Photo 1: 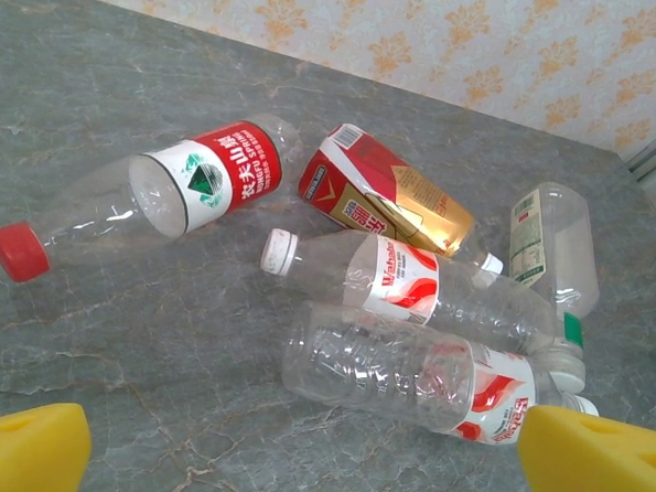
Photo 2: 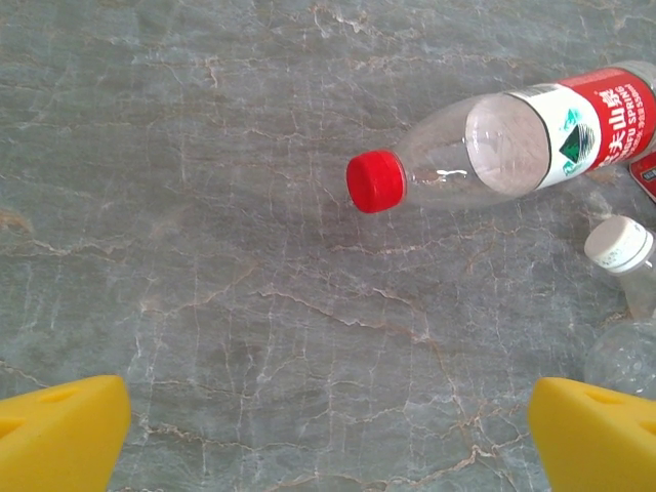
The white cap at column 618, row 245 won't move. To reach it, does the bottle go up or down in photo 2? down
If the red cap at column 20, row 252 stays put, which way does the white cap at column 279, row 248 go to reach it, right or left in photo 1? left
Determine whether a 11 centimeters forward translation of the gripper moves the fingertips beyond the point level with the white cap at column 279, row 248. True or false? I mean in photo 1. false
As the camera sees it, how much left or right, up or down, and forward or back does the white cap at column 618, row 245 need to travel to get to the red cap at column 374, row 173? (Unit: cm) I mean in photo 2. 14.5 centimeters to the left, 3.5 centimeters up, 3.1 centimeters back
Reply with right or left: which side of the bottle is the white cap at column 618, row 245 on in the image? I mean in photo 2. right
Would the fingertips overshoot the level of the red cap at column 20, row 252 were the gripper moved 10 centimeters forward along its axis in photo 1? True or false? false
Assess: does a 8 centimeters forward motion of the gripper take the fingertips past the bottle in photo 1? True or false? false
